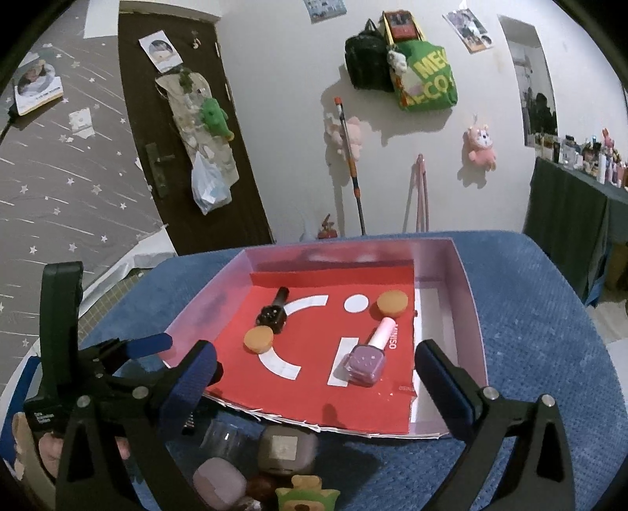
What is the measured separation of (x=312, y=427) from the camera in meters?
0.15

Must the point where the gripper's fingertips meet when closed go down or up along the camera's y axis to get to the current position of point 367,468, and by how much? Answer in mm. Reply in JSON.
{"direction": "down", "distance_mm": 121}

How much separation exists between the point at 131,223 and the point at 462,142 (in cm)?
160.6

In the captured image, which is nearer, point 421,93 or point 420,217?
point 421,93

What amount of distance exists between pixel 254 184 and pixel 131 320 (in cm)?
131.4

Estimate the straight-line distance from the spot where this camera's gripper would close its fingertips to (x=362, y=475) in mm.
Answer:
130

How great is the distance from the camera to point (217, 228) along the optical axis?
1.20 metres

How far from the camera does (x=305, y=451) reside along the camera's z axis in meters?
0.15

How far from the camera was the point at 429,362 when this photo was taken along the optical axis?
0.291ft

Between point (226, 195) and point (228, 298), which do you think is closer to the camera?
point (228, 298)

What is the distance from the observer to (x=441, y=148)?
106.1cm

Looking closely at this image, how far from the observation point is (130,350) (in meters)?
0.17

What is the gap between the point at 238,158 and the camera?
1329 millimetres

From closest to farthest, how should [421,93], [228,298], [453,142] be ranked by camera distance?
[228,298] < [421,93] < [453,142]

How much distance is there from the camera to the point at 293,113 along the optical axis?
1187 millimetres

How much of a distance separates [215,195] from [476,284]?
1.09m

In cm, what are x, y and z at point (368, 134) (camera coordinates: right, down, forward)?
(29.8, -76.5, 115.4)

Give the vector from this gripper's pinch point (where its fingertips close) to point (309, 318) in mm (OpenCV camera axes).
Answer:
(-7, 23, 183)

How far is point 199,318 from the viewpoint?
28.9 centimetres

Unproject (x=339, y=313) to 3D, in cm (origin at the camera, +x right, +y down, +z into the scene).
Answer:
(3.2, 5.2, 30.7)

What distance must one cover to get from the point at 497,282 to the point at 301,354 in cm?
28.7

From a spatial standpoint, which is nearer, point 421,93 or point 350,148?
point 421,93

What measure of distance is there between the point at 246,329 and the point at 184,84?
1.28 metres

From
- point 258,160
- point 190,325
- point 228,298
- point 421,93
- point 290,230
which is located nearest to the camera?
point 190,325

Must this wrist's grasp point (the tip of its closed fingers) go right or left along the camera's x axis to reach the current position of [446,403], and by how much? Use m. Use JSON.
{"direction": "right", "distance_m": 0.048}

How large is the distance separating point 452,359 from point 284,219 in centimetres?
156.1

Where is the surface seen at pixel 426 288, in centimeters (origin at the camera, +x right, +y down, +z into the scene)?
(15.2, 2.1, 30.3)
